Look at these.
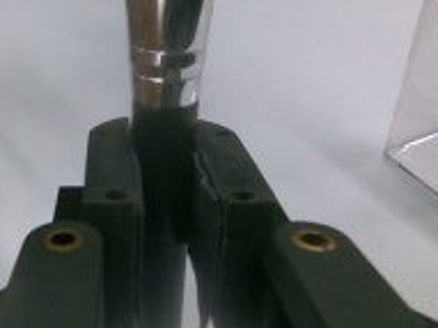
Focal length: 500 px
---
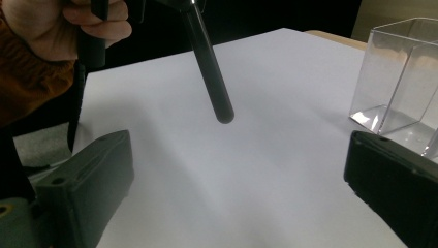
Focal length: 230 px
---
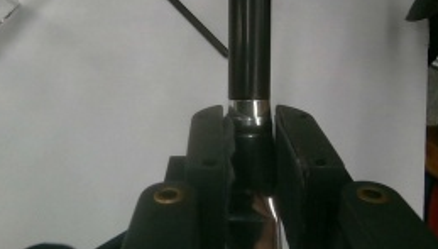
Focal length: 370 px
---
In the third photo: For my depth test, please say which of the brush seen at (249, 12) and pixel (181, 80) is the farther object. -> pixel (181, 80)
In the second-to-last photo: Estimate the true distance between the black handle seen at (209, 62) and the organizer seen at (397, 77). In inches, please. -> 6.8
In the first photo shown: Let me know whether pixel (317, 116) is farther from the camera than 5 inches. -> Yes
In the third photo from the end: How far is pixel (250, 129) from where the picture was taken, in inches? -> 11.5
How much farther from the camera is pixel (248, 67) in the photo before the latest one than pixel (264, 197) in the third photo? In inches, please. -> 12.6
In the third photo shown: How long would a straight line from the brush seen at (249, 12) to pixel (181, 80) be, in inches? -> 6.8
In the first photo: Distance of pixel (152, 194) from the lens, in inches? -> 3.3
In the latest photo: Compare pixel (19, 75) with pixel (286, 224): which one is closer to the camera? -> pixel (286, 224)
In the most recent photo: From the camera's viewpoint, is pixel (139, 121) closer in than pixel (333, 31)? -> Yes
